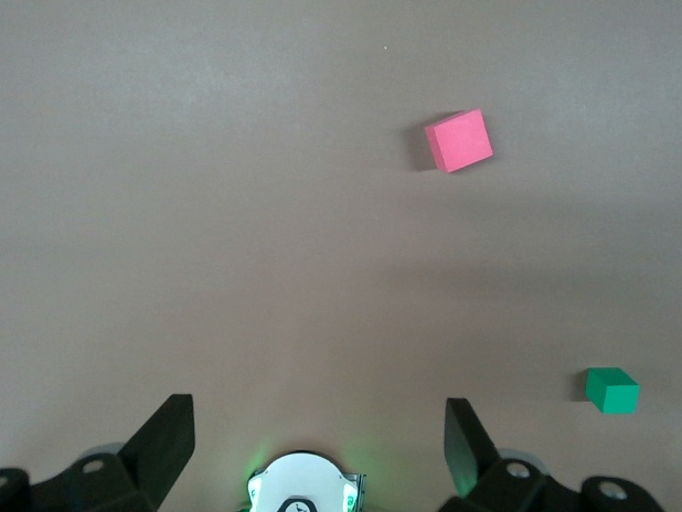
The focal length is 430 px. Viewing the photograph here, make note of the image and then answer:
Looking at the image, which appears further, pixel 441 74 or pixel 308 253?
pixel 308 253

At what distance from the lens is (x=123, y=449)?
11.5 cm

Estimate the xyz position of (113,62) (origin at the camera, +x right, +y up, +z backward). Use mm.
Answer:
(-293, 249, -552)

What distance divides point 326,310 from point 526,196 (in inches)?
13.08

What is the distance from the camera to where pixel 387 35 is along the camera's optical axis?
1.774 feet

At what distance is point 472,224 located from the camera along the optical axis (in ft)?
1.995

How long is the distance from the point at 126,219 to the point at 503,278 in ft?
1.817

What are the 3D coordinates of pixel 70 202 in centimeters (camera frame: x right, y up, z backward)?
(-38.2, 7.5, -60.3)

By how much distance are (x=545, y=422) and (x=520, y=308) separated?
0.709ft

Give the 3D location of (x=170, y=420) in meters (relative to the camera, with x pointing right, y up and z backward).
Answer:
(-0.052, -0.051, -0.131)

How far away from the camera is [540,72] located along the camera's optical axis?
0.551 m

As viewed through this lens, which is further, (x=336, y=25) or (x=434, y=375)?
(x=434, y=375)

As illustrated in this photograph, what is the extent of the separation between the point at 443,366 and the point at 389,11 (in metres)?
0.511

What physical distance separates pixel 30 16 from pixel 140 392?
0.544 meters

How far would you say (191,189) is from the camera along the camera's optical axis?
0.597 meters

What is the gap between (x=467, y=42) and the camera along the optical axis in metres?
0.542

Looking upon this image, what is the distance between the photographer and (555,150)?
1.898 ft

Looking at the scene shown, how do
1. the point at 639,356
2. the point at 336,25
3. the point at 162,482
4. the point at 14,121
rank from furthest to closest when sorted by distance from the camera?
the point at 639,356 > the point at 14,121 > the point at 336,25 > the point at 162,482

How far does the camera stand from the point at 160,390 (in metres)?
0.687

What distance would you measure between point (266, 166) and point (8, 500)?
0.526 metres

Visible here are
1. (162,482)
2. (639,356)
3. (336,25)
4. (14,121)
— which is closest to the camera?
(162,482)

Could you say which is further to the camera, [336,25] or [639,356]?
[639,356]

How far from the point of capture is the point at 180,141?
57.9cm
